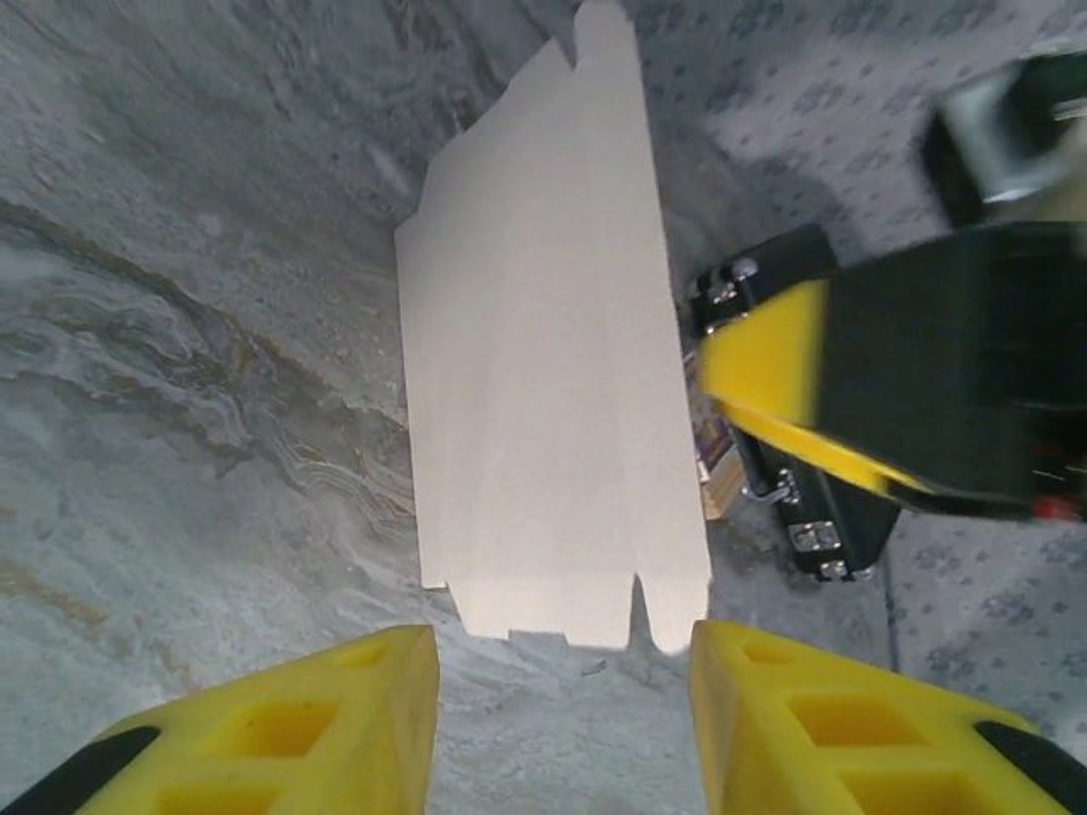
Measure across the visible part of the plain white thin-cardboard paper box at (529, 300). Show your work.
Physical size ≈ 23.2 cm
Edges: (502, 98), (575, 643)
Apparent size = √((575 - 502)² + (643 - 98)²) = 550 px
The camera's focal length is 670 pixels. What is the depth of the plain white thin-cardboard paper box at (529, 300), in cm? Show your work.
Depth = focal length × physical size / apparent size = 670 × 23.2 / 550 = 28.3 cm
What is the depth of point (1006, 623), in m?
0.73
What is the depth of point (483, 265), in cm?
30.3
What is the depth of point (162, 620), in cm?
25.7
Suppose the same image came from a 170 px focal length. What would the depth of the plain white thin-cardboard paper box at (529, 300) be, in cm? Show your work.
Depth = focal length × physical size / apparent size = 170 × 23.2 / 550 = 7.2 cm
